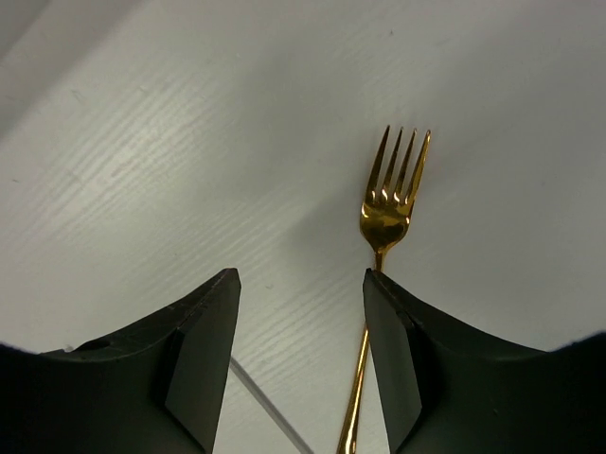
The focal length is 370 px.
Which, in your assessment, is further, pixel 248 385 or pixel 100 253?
pixel 248 385

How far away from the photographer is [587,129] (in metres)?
0.163

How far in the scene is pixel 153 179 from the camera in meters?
0.179

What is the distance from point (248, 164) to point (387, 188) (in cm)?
6.6

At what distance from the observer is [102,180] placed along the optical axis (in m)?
0.180

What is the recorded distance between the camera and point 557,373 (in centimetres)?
4.0

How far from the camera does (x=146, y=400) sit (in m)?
0.066

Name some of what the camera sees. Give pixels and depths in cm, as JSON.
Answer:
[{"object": "gold fork", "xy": [393, 203], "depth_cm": 17.6}]

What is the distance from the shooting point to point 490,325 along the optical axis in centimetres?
19.4

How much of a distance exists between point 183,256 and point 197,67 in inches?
3.58

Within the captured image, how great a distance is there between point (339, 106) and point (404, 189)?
0.159ft

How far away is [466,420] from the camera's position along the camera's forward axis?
5.9 cm

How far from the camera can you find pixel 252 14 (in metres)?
0.155

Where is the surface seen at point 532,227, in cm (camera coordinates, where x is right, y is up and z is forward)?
(11.2, -0.1, 17.7)

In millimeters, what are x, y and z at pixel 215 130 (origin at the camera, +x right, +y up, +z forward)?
(-39, 44, 171)

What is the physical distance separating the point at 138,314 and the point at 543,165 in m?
0.216

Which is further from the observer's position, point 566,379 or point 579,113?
point 579,113

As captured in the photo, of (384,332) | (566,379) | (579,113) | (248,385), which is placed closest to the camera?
(566,379)
